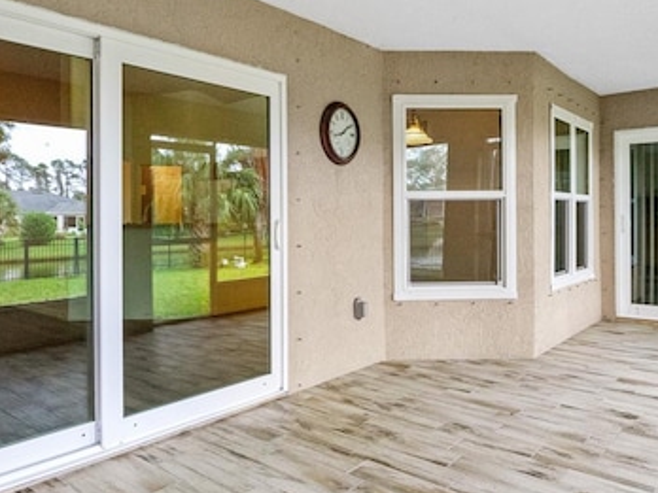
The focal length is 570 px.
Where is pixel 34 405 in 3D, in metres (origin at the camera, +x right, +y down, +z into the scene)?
(-1.33, 0.71, 2.52)

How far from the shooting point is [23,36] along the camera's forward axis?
2312 mm

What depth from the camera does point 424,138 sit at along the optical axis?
4.59 metres

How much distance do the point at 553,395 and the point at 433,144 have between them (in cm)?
202

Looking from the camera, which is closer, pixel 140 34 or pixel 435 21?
pixel 140 34

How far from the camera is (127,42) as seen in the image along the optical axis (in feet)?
8.68

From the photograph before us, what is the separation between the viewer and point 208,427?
3.13m

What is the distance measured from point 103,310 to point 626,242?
554 centimetres

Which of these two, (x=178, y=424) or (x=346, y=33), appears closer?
(x=178, y=424)

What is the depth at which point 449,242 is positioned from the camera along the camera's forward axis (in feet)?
15.5

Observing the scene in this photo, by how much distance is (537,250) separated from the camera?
475 cm

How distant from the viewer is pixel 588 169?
6.04 m

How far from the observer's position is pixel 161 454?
2771 mm

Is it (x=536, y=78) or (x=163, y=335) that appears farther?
(x=536, y=78)

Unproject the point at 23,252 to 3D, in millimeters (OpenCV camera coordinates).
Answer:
(-1343, 22, 2392)

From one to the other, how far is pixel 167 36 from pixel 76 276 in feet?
4.30

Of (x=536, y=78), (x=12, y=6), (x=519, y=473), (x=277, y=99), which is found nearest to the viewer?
(x=12, y=6)

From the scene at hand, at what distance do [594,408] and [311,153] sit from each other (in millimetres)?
2312

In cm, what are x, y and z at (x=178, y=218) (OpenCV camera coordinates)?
(-82, -16, 302)

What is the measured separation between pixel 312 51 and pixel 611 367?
3202 millimetres

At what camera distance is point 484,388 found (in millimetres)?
3918

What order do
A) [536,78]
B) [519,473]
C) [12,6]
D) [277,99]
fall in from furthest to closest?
[536,78] → [277,99] → [519,473] → [12,6]

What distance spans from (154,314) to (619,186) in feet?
17.1
